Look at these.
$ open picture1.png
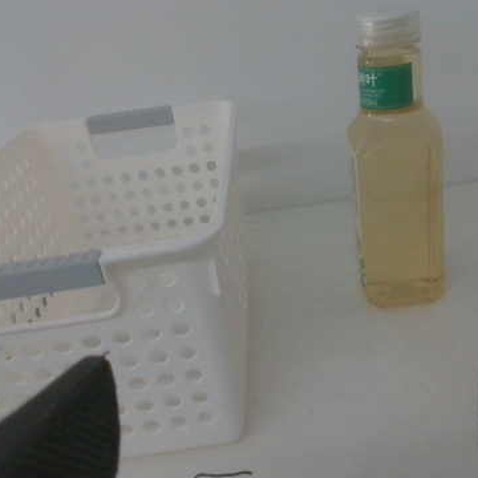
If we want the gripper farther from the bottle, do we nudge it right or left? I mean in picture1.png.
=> Left
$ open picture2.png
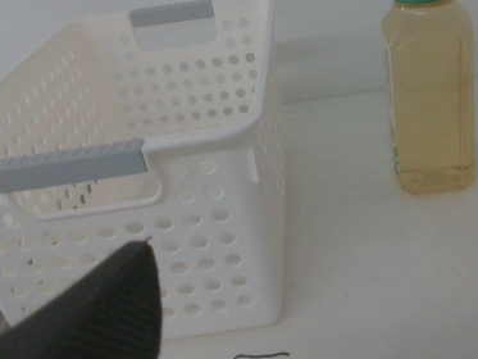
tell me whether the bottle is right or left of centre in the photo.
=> Right
